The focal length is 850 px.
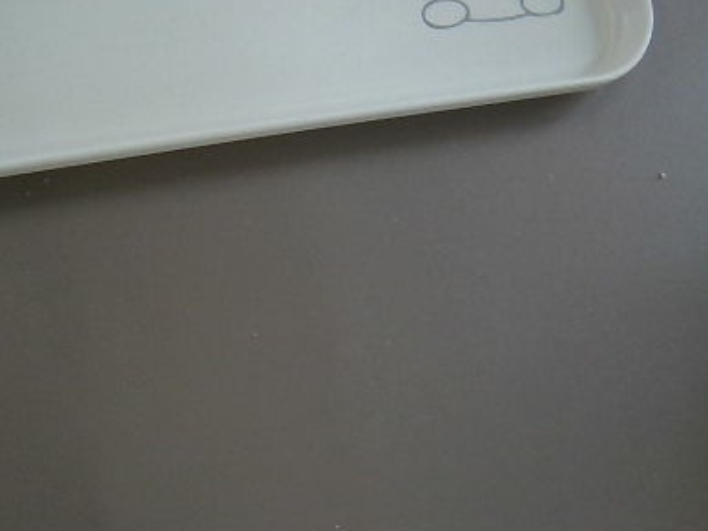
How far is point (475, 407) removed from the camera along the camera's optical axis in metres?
0.297

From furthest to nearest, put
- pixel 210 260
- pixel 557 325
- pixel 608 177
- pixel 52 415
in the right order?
pixel 608 177, pixel 557 325, pixel 210 260, pixel 52 415

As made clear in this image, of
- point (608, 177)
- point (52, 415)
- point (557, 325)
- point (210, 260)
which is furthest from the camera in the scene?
point (608, 177)

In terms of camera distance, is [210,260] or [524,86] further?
[524,86]

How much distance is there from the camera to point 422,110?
31.6cm

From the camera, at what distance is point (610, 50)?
34.6 centimetres

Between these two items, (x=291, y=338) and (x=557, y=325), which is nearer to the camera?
(x=291, y=338)

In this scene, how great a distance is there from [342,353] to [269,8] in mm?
128

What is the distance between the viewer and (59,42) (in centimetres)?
29.1

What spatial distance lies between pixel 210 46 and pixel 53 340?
0.385 feet

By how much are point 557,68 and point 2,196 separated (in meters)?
0.210

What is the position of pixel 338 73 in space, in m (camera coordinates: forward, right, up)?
(0.315, -0.006, 0.069)

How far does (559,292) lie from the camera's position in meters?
0.317

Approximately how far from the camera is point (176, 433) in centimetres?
26.8

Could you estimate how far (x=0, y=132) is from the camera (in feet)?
0.910

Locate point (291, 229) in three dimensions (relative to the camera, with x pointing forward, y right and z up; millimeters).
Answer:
(297, -22, 13)

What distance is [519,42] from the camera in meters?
0.339

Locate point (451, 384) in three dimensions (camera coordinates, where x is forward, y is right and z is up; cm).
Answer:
(29.7, 3.4, -4.1)

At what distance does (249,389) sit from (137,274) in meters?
0.053

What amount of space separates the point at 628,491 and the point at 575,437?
0.027 meters

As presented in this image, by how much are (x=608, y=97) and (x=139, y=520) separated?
0.776ft

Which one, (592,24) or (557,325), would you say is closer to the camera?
(557,325)

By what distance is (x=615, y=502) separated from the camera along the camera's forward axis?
301 mm
